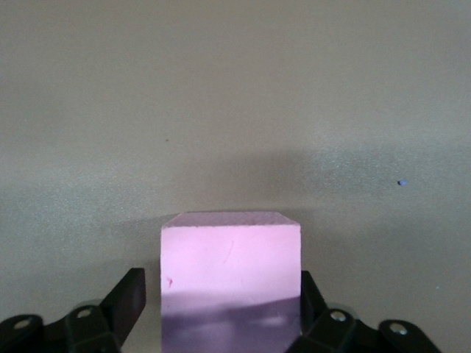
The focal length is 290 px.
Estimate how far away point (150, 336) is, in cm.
17.7
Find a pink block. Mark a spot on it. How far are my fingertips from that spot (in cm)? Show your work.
Where the fingertips would meet: at (219, 287), depth ≈ 16.4 cm
Pink block: at (231, 264), depth ≈ 12.2 cm
Forward = object depth - fingertip depth = 12.2 - 16.4 = -4.2 cm
Right of the fingertips ≈ 0.8 cm
Down from the fingertips ≈ -2.6 cm
Straight-line distance = √(forward² + right² + down²) = √((-4.2)² + 0.8² + (-2.6)²) = 5.0 cm
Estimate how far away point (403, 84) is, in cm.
19.0
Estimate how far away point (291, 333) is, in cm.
12.2
